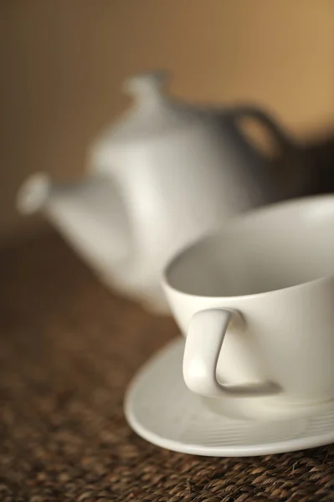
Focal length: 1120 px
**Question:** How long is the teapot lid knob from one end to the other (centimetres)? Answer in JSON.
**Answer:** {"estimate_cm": 3.0}

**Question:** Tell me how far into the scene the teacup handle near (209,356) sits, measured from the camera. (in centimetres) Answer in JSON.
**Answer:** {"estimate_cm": 55.7}

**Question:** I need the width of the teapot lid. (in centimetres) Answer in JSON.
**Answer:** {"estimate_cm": 6.5}

